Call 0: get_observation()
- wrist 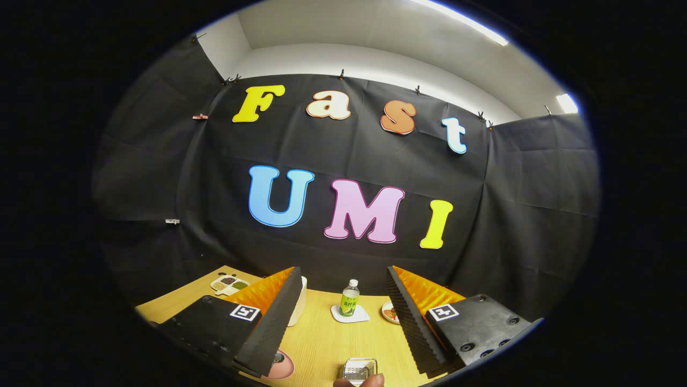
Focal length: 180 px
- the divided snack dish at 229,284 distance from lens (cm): 57.1
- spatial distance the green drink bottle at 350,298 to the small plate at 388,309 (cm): 22.4
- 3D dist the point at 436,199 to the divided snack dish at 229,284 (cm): 112.2
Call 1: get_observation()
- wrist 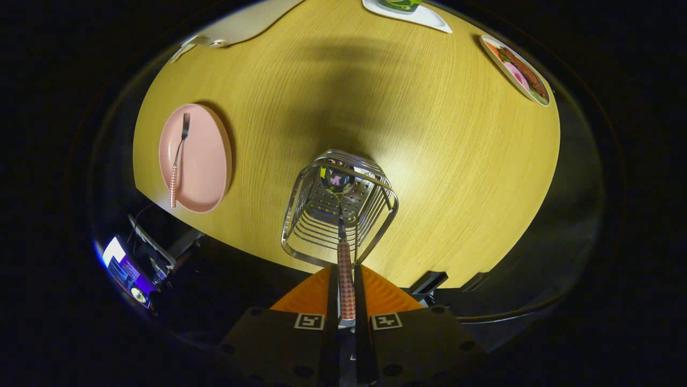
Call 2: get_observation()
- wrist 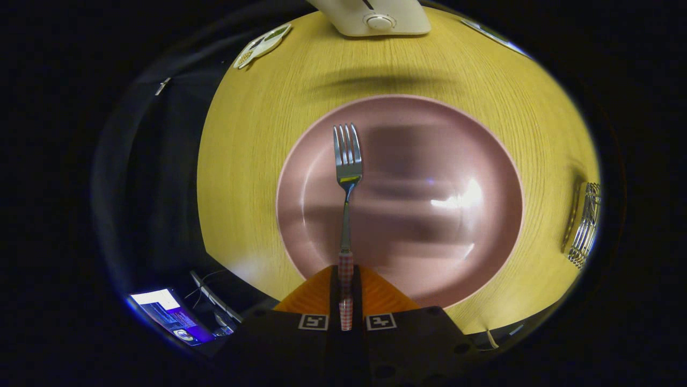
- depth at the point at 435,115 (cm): 10.9
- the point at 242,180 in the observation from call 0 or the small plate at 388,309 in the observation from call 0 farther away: point at 242,180 in the observation from call 0
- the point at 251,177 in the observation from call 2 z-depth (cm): 21.7
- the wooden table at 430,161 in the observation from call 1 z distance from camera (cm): 19.5
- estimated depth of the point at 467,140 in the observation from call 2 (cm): 10.5
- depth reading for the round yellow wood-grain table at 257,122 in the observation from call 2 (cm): 20.6
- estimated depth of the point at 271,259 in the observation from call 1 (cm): 30.0
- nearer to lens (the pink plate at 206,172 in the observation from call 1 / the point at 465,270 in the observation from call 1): pink plate at 206,172 in the observation from call 1
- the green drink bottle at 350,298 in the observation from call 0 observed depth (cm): 51.8
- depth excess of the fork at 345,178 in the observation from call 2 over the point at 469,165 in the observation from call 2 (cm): 4.0
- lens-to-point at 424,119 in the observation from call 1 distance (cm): 17.2
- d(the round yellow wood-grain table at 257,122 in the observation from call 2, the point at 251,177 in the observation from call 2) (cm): 9.2
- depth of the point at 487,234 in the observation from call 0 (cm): 81.4
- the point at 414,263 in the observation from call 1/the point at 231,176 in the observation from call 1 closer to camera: point at 231,176 in the observation from call 1
